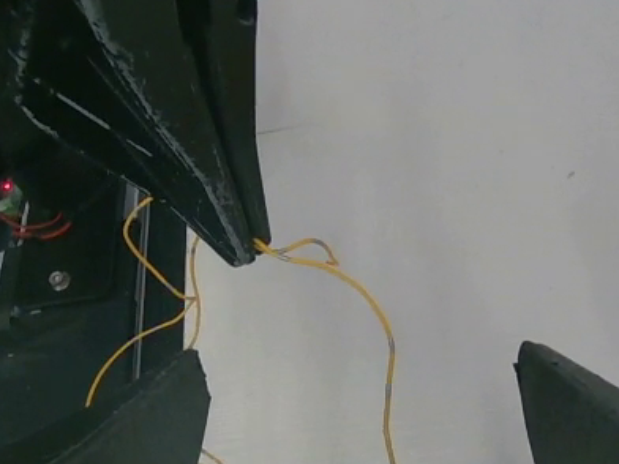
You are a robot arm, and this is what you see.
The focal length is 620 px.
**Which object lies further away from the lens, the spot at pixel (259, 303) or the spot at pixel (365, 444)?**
the spot at pixel (259, 303)

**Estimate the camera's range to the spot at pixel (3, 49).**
6.8 in

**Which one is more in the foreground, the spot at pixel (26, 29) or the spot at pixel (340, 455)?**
the spot at pixel (26, 29)

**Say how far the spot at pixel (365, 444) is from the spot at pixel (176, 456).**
9.3 in

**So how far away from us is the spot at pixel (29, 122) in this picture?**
14.8 in

